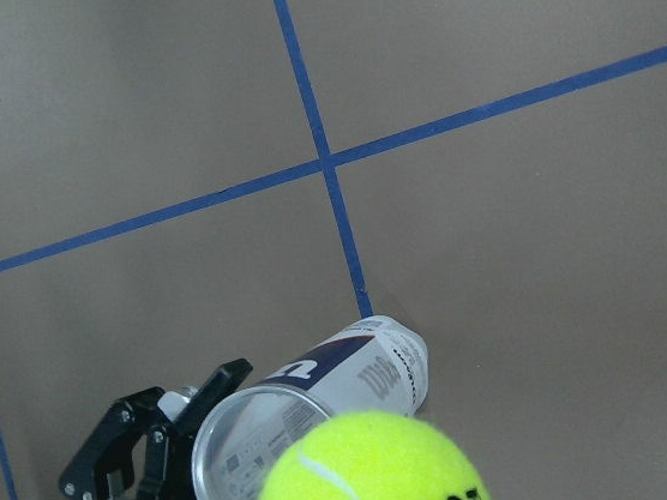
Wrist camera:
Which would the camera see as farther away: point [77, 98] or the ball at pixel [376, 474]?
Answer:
point [77, 98]
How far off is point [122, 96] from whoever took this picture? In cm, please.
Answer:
roughly 47.9 centimeters
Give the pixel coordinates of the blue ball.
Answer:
I can't tell, because I don't see any blue ball.
